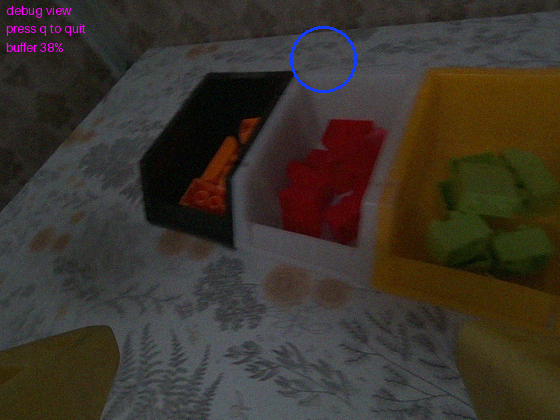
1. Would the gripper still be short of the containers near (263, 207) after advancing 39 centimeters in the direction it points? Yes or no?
no
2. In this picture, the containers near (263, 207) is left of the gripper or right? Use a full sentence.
Measured against the claw, the containers near (263, 207) lies left.
